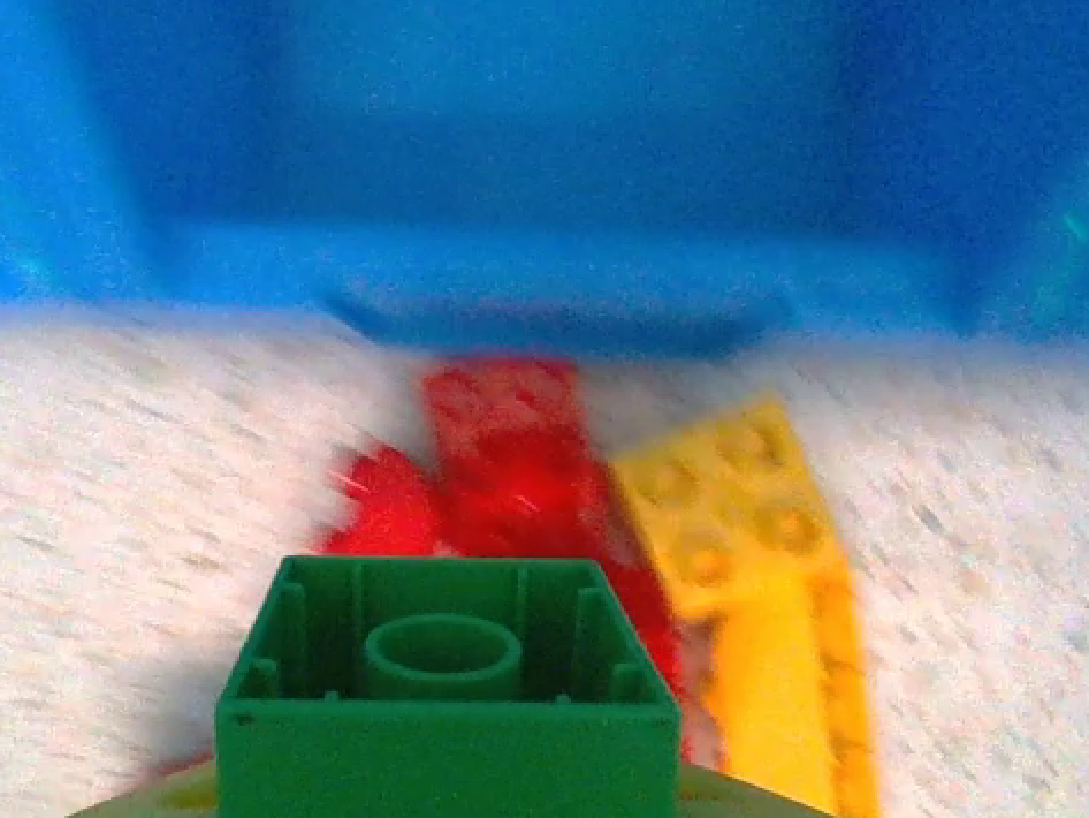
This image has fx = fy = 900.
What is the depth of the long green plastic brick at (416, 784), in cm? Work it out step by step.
Real size: about 3.0 cm
Opposite edges: (222, 784), (673, 784)
Size in pixels = 673 - 222 = 451 px
Depth = focal length * real size / size in pixels = 900 * 3.0 / 451 = 6.0 cm
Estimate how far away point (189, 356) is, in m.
0.208
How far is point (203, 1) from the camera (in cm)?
15.9
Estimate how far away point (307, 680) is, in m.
0.086
